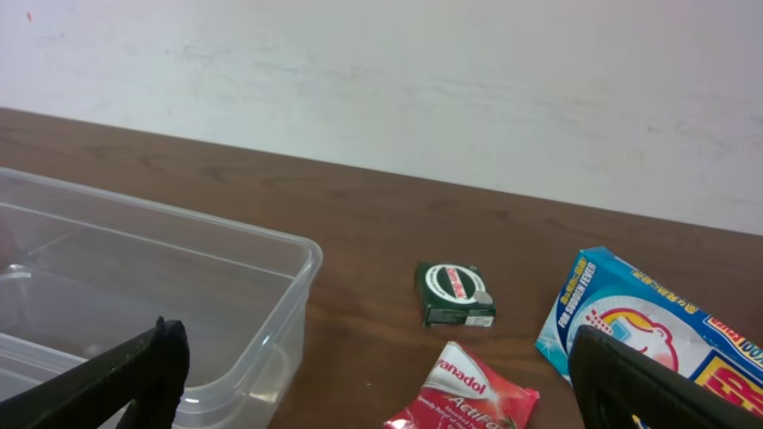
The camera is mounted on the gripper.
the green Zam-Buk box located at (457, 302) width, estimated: 6.2cm
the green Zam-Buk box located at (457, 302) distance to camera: 33.7cm
